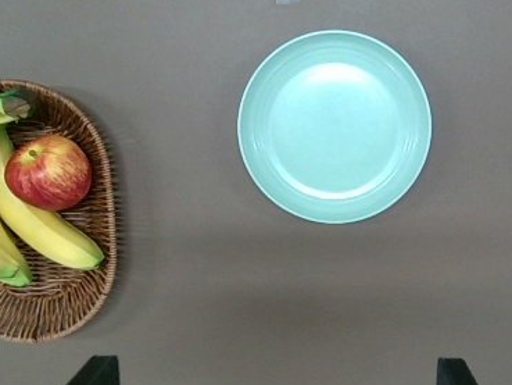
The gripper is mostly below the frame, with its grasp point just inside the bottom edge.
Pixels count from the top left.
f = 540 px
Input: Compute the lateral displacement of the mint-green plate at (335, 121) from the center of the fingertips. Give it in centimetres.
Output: right: 3.2
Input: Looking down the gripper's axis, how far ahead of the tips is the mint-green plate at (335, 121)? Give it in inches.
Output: 16.3
